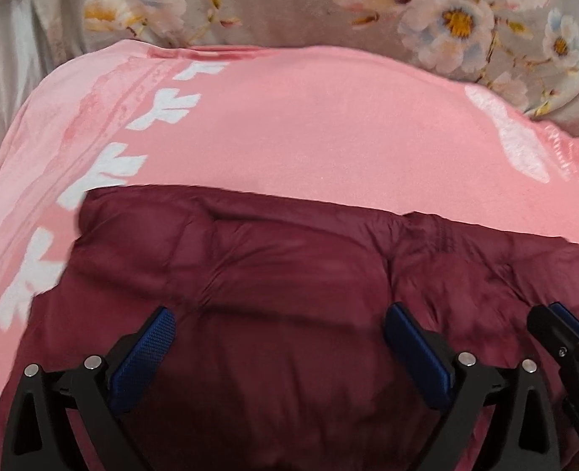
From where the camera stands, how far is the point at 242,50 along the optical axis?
16.78 inches

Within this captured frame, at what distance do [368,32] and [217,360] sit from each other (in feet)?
1.79

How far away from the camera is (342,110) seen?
0.31 m

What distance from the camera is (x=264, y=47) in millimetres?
428

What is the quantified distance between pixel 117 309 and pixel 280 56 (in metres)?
0.48

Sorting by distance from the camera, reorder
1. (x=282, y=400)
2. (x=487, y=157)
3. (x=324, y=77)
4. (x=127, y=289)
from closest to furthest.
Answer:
1. (x=282, y=400)
2. (x=127, y=289)
3. (x=487, y=157)
4. (x=324, y=77)

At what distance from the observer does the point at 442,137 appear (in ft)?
0.92

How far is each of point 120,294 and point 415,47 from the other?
1.959ft

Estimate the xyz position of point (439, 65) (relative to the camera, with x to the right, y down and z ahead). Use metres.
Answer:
(0.325, -0.356, 0.395)

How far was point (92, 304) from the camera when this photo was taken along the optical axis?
0.11 meters

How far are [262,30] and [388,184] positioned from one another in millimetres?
410

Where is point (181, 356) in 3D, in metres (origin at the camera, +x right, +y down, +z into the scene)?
(-0.049, 0.056, 0.103)

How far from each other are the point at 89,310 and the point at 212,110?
0.29m

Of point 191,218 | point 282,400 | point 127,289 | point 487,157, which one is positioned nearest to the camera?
point 282,400

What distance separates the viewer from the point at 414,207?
0.22m

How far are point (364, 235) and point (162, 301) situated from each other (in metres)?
0.12

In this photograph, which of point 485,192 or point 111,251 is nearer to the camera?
point 111,251

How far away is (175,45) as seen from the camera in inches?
16.42

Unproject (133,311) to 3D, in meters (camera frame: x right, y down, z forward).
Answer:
(-0.079, 0.040, 0.111)

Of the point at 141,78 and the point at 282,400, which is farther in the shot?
the point at 141,78

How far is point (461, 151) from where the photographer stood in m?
0.27

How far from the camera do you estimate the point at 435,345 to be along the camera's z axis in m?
0.08

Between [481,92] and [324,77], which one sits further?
[481,92]
